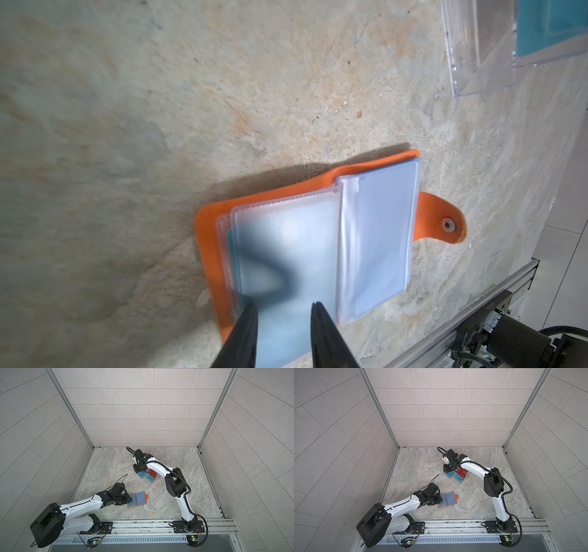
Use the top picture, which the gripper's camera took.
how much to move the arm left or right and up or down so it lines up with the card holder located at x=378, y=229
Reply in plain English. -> To center the card holder located at x=378, y=229 on the tool axis, the gripper moves 6.1 centimetres right and 1.3 centimetres up.
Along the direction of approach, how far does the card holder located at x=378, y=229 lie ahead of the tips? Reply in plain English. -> In the gripper's forward direction, the gap from the tips to the card holder located at x=378, y=229 measures 4.3 centimetres.
